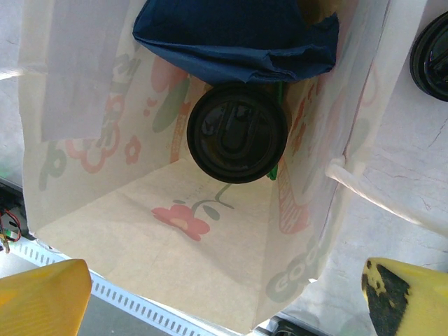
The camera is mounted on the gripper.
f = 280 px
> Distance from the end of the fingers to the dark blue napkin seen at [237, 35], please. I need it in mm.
185 millimetres
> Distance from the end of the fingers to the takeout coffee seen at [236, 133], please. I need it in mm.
156 millimetres
